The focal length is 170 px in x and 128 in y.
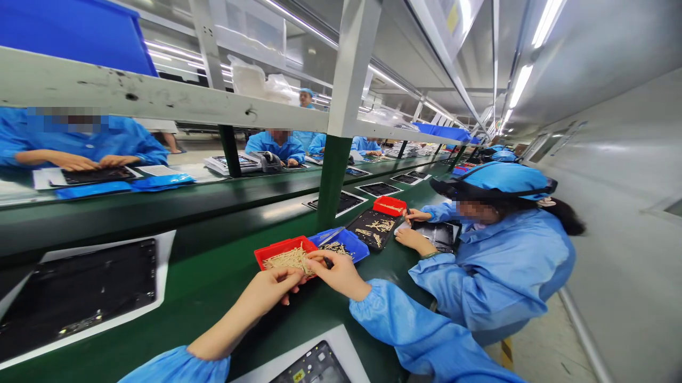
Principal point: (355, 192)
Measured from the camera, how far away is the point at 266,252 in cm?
40.2

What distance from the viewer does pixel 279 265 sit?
0.397m

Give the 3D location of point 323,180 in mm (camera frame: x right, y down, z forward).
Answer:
(-80, -39, 411)

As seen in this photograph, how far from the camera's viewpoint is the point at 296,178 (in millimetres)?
1195

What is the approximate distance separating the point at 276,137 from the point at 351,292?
51.39 inches

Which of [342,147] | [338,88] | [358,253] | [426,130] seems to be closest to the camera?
[338,88]

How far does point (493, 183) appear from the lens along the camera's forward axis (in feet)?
1.347

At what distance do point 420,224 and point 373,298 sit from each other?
48.5 centimetres

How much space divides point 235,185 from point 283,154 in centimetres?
51.7

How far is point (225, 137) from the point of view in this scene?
749mm

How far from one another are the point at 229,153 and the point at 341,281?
2.905 ft

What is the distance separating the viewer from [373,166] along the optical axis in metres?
2.263

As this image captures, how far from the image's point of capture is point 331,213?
0.458 metres

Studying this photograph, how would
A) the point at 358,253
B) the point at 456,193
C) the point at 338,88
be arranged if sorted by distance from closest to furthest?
the point at 338,88
the point at 456,193
the point at 358,253

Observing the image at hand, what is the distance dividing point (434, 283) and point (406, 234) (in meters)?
0.185

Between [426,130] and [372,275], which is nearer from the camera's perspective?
[372,275]

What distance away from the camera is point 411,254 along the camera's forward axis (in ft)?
1.711

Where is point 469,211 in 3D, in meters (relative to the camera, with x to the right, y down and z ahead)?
(0.344, 0.075, 0.506)

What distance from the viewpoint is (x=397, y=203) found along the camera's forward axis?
79.7cm

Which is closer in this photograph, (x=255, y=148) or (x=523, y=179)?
(x=523, y=179)

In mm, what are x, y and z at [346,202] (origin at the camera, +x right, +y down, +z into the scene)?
(-47, 60, 810)

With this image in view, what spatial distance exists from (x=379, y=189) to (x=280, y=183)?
70.7 cm

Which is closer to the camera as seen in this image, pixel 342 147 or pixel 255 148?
pixel 342 147
